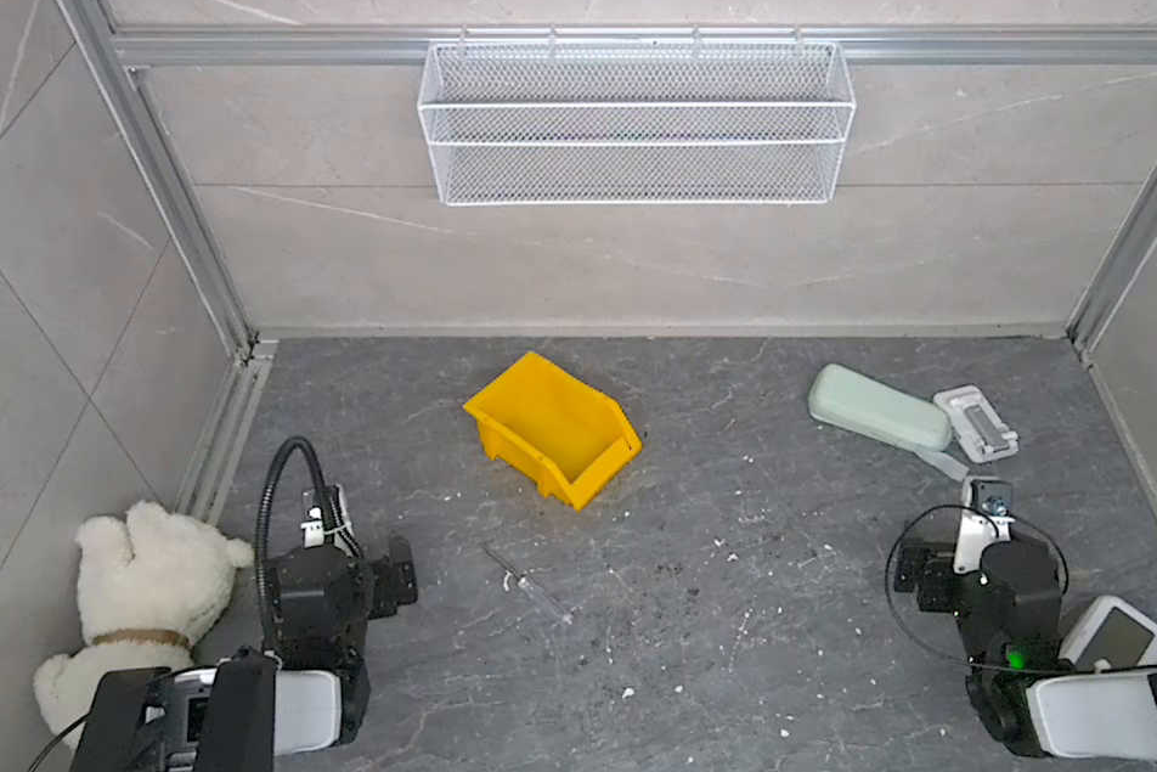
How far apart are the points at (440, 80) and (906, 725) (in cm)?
82.3
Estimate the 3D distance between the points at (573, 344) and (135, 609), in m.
0.61
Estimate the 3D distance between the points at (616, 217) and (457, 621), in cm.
53.5
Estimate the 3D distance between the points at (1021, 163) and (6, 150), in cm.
107.6
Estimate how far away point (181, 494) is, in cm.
113.3
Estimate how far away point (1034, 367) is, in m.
1.21
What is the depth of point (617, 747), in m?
0.88
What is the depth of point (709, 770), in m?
0.86
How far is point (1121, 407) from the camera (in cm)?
121.8
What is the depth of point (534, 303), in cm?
123.8
